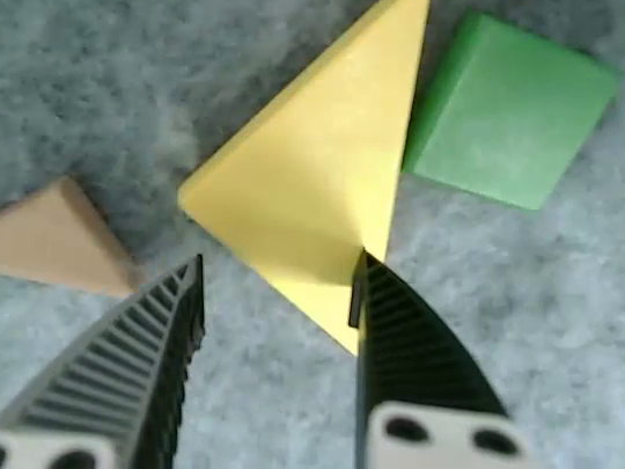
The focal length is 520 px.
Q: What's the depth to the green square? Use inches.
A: 4.8 in
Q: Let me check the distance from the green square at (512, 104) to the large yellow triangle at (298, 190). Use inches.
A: 2.1 in
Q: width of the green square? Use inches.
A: 1.6 in
